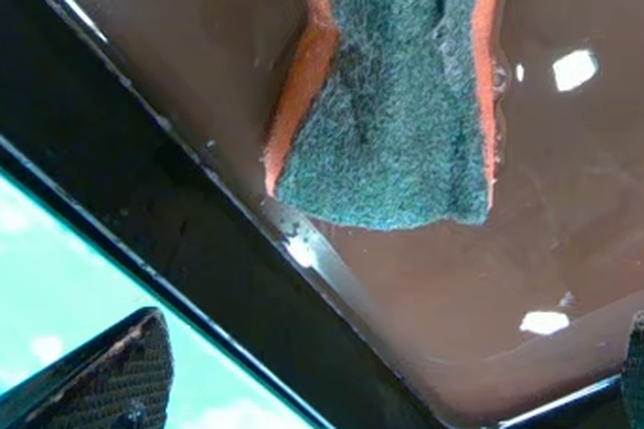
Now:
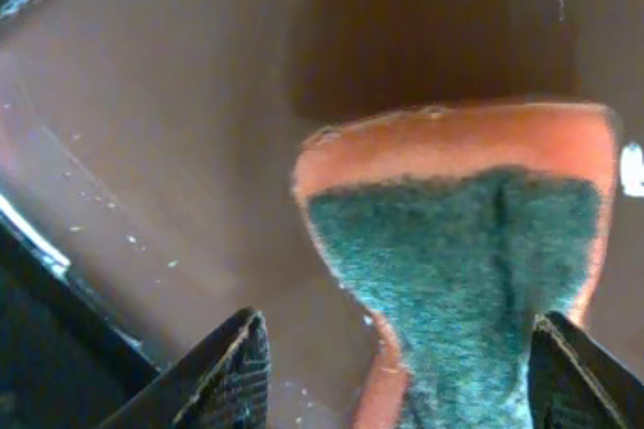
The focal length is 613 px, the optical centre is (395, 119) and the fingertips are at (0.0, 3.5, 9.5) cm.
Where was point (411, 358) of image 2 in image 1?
[342, 6]
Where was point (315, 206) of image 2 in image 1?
out of view
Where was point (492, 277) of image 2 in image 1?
out of view
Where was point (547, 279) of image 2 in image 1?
out of view
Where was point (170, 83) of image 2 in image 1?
out of view
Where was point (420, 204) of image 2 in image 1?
out of view
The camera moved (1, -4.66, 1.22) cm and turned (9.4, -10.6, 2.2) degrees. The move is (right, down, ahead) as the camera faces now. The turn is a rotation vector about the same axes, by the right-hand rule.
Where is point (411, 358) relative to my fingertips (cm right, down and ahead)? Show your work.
Match in image 1: (342, 6)
Lens distortion: small
Corrected for the turn = (342, 6) rotated by (-9.4, 10.6, -2.2) degrees = (454, 108)
Shift in y = 108 - 358 = -250 px
Pixels from centre = 108 - 119 = -11 px
Depth = (focal length * move down - pixels from centre * move ahead) / shift = (613 * (-4.66) - (-11) * 1.22) / (-250) = (-2856.58 - (-13.42)) / (-250) = -2843.16 / (-250) = 11.4 cm
Right of the camera = (x - centre x) * depth / focal length = (411 - 395) * 11.4 / 613 = 0.3 cm
Down from the camera = (y - centre y) * depth / focal length = (358 - 119) * 11.4 / 613 = 4.4 cm
Offset = (right, down, depth) - fingertips = (0.3, 4.4, 11.4) - (0.0, 3.5, 9.5) = (0.3, 0.9, 1.9) cm
Between the fingers? maybe
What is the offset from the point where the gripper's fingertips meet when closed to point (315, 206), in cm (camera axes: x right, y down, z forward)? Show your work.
Match in image 1: out of view, so can't triangulate
Depth ≈ 9.9 cm
Right of the camera = (x - centre x) * depth / focal length = (315 - 395) * 9.9 / 613 = -1.3 cm
Down from the camera = (y - centre y) * depth / focal length = (206 - 119) * 9.9 / 613 = 1.4 cm
Offset = (right, down, depth) - fingertips = (-1.3, 1.4, 9.9) - (0.0, 3.5, 9.5) = (-1.3, -2.1, 0.4) cm
Between the fingers? maybe
